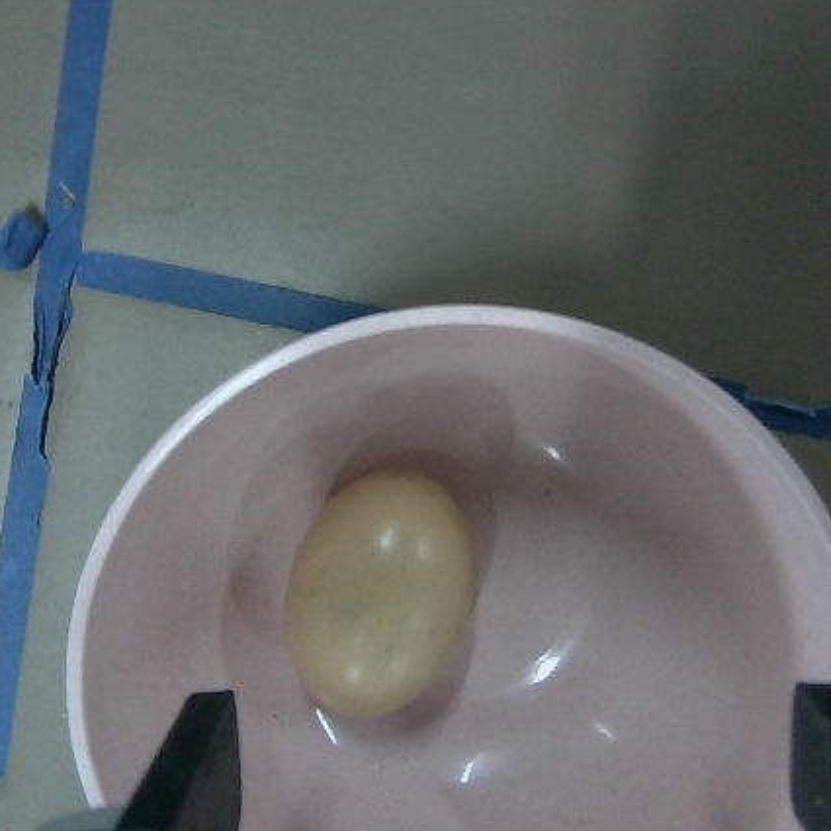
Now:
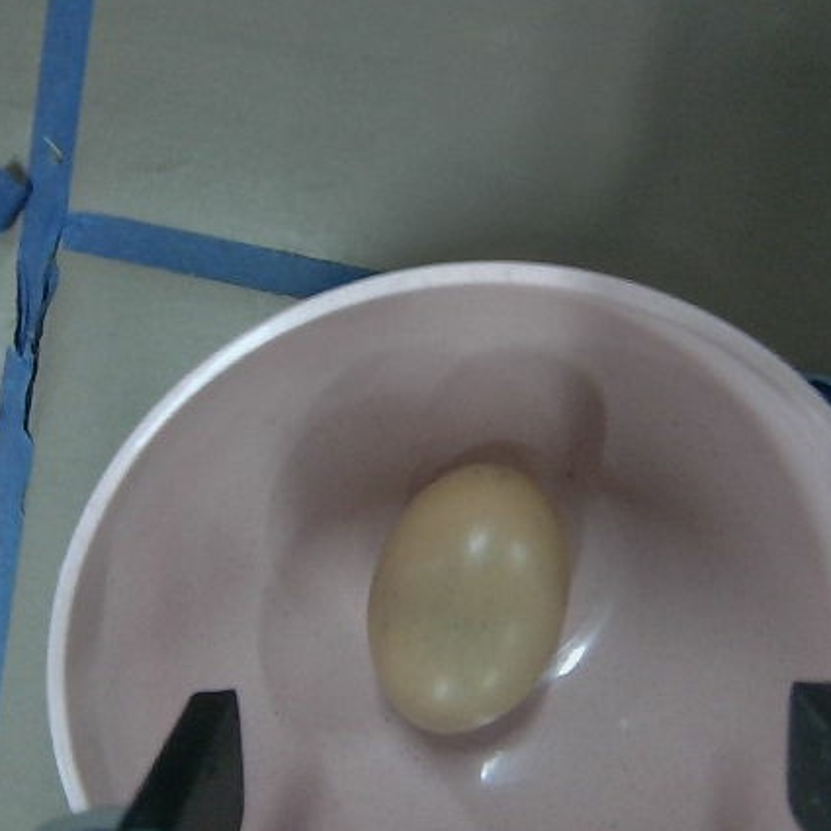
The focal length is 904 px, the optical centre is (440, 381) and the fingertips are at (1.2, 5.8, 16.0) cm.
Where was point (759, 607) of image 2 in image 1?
[722, 617]
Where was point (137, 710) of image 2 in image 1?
[146, 712]
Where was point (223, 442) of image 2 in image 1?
[225, 465]
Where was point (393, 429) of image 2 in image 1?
[382, 450]
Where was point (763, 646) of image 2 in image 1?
[726, 652]
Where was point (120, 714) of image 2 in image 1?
[131, 715]
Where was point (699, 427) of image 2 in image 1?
[661, 451]
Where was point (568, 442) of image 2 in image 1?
[542, 464]
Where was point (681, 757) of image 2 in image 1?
[652, 758]
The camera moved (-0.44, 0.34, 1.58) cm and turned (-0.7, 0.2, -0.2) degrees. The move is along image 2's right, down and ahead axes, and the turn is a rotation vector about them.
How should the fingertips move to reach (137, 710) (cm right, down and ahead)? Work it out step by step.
In image 1: (146, 712)
Lens distortion: small, but the point shifts too little to triangulate reliably
Estimated depth: about 17.0 cm
Right of the camera = (x - centre x) * depth / focal length = (137 - 440) * 17.0 / 904 = -5.7 cm
Down from the camera = (y - centre y) * depth / focal length = (710 - 381) * 17.0 / 904 = 6.2 cm
From the fingertips = (right, down, depth) - fingertips = (-5.7, 6.2, 17.0) - (1.2, 5.8, 16.0) = (-6.9, 0.4, 1.0) cm
Would the fingertips close on that exact spot? no
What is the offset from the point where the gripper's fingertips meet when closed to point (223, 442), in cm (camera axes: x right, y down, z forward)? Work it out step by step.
In image 1: (225, 465)
Lens distortion: small
Without the rotation = (225, 465) rotated by (0.7, -0.2, 0.2) degrees = (222, 453)
Disparity in y = 453 - 442 = 11 px
Pixels from centre = 453 - 381 = 72 px
Depth = (focal length * move down - pixels from centre * move ahead) / disparity = (904 * 0.34 - 72 * 1.58) / 11 = (307.36 - 113.76) / 11 = 193.6 / 11 = 17.6 cm
Right of the camera = (x - centre x) * depth / focal length = (223 - 440) * 17.6 / 904 = -4.2 cm
Down from the camera = (y - centre y) * depth / focal length = (442 - 381) * 17.6 / 904 = 1.2 cm
From the fingertips = (right, down, depth) - fingertips = (-4.2, 1.2, 17.6) - (1.2, 5.8, 16.0) = (-5.4, -4.6, 1.6) cm
Would the fingertips close on that exact spot? no
